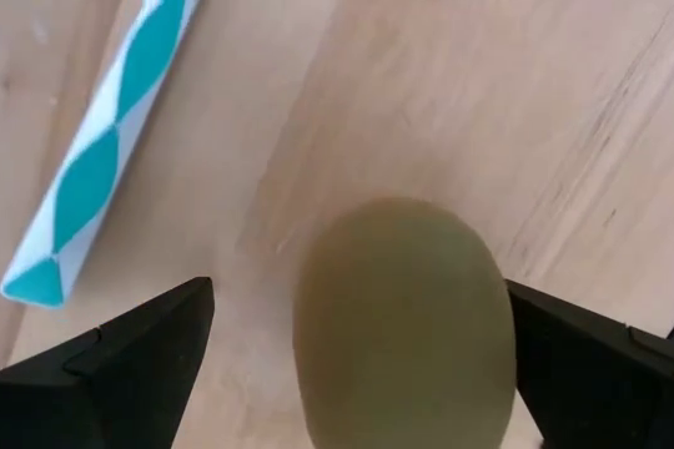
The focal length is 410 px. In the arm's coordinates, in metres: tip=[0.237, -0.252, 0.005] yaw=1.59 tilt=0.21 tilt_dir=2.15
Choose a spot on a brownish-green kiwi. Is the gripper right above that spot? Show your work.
Brownish-green kiwi: at (403, 317)
Spot straight below the gripper: (352, 298)
Offset right in the picture ≈ 0.004 m
Offset up in the picture ≈ 0.006 m, ignoring height (the point only appears below the landing spot because of the viewpoint)
Picture right, in the arm's axes = (cos(yaw), sin(yaw)) = (cos(1.59), sin(1.59)) = (-0.019, 1.000)
Picture up, in the arm's axes = (-sin(yaw), cos(yaw)) = (-1.000, -0.019)
Move = offset right × picture right + offset up × picture up = 0.004 × (-0.019, 1.000) + 0.006 × (-1.000, -0.019) = (-0.006, 0.004) m
New position = tip + move = (0.237, -0.252) + (-0.006, 0.004) = (0.231, -0.248) m
Distance to move = √((-0.006)² + 0.004²) = 0.007 m
Lined up (within 0.02 m)? 0.007 < 0.02, so yes
